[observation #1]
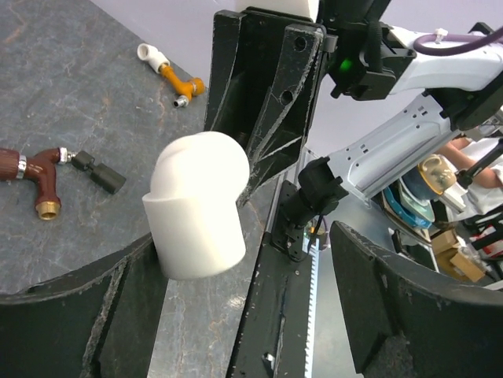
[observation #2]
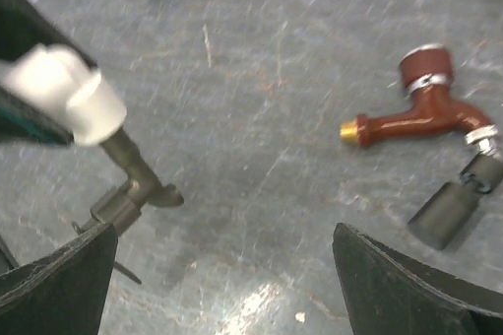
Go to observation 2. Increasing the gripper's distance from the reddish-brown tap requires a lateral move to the left.
